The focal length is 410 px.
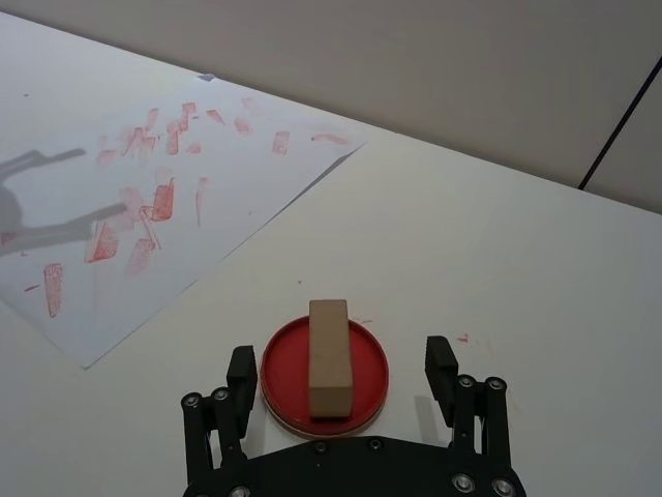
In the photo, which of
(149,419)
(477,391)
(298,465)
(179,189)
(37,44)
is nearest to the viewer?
(298,465)

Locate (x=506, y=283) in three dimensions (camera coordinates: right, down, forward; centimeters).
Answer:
(12.5, 2.4, 28.7)

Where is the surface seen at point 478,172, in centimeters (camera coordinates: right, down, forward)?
(13.9, -7.1, 38.0)

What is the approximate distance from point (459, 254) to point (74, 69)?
444 millimetres

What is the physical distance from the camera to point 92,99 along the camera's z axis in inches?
15.80

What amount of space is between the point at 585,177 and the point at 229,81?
15.24 inches

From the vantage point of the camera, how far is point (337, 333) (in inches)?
7.27

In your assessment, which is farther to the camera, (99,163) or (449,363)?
(99,163)

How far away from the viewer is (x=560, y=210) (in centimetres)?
35.3

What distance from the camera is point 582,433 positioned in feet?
0.685

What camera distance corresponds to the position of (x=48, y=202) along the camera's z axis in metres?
0.295

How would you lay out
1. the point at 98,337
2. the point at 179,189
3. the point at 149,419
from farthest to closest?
1. the point at 179,189
2. the point at 98,337
3. the point at 149,419

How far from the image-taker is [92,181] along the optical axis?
315 mm

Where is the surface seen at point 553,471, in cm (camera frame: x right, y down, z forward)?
(10.7, 10.6, 19.2)

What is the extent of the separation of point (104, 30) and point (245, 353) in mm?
508

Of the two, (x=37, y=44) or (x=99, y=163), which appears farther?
(x=37, y=44)

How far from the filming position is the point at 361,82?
1.327ft

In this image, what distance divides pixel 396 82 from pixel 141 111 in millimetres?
249

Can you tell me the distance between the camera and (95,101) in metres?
0.399

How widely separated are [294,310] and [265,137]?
0.667ft

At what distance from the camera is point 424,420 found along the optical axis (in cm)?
20.5

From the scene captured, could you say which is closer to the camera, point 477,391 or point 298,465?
point 298,465

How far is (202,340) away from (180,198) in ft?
0.429
